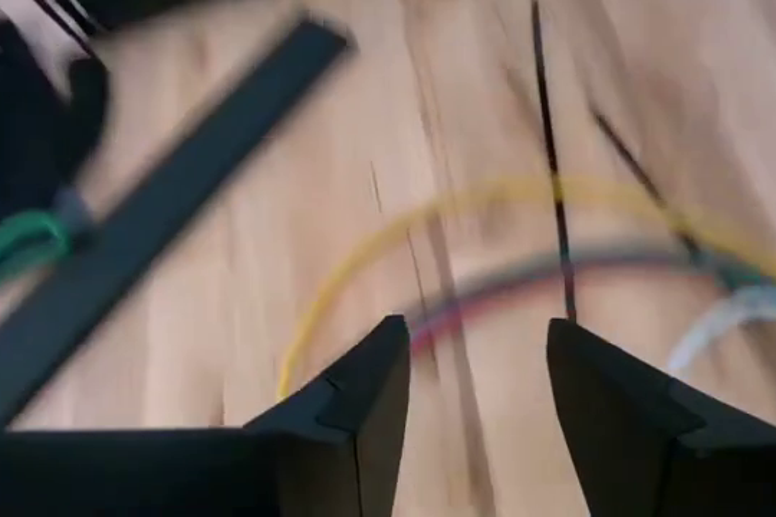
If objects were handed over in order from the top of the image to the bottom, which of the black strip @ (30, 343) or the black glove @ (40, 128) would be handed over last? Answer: the black strip
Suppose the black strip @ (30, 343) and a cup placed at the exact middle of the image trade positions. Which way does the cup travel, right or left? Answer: left
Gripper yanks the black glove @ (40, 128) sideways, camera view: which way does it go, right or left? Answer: right
